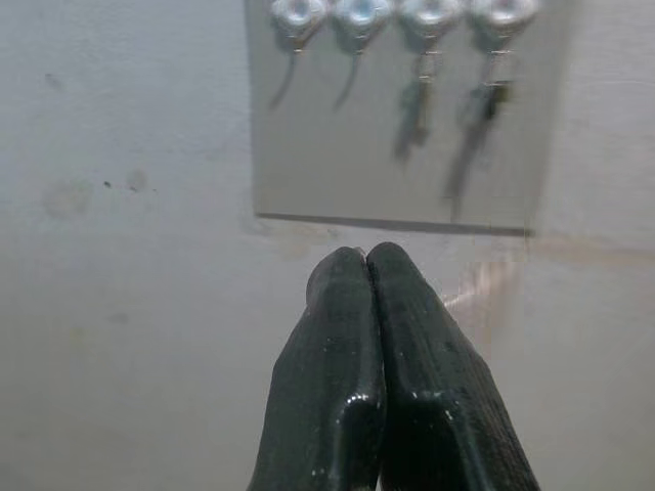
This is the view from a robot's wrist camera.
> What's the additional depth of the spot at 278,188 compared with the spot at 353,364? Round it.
about 15 in
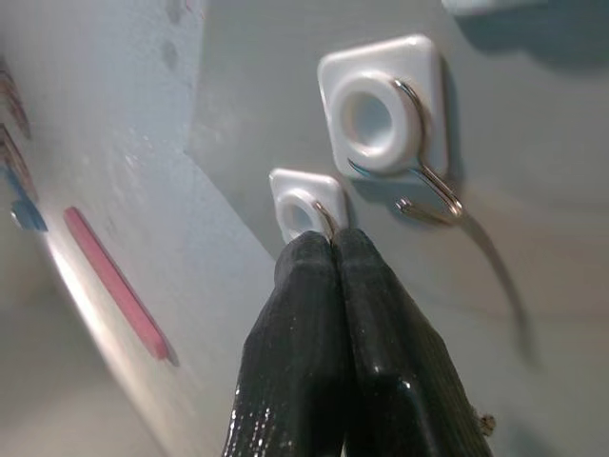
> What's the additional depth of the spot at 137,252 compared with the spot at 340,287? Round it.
about 14 in
